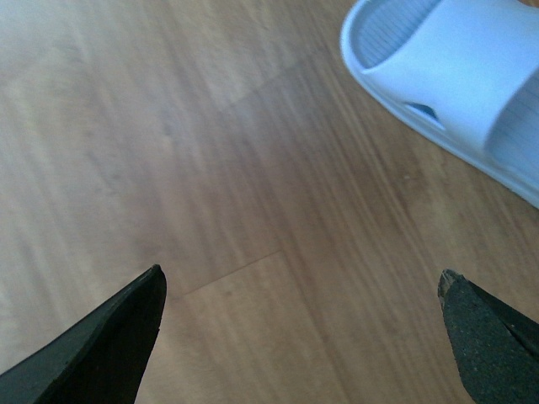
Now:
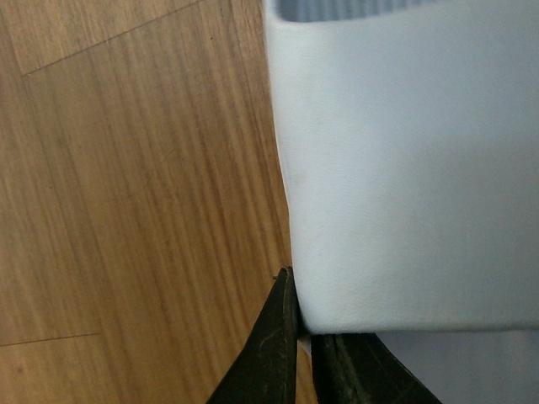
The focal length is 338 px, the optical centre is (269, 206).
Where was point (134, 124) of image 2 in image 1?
[287, 120]
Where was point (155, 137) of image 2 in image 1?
[300, 123]
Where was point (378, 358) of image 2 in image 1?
on the gripper
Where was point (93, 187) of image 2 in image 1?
[267, 160]
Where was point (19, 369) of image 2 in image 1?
[229, 293]
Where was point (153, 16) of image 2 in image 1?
[290, 65]
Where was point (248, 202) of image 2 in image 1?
[359, 142]
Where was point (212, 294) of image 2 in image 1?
[348, 200]
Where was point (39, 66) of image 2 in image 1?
[228, 105]
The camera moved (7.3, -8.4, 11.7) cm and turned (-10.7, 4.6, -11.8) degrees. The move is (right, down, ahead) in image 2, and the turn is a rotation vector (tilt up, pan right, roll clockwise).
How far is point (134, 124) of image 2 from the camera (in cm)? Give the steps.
In image 1: (287, 120)
Lens distortion: small
With the camera's turn undone = (287, 120) rotated by (10.7, -4.6, 11.8) degrees = (285, 53)
Parallax in x = 285 - 134 = 151 px
Pixels from centre = 285 - 269 = 16 px
Depth = (focal length * move right - pixels from centre * move ahead) / parallax = (338 * 7.3 - 16 * 11.7) / 151 = (2467.4 - 187.2) / 151 = 2280.2 / 151 = 15.1 cm
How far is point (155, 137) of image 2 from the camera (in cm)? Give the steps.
In image 1: (300, 123)
Lens distortion: small
With the camera's turn undone = (300, 123) rotated by (10.7, -4.6, 11.8) degrees = (298, 59)
Parallax in x = 298 - 155 = 143 px
Pixels from centre = 298 - 269 = 29 px
Depth = (focal length * move right - pixels from centre * move ahead) / parallax = (338 * 7.3 - 29 * 11.7) / 143 = (2467.4 - 339.3) / 143 = 2128.1 / 143 = 14.9 cm
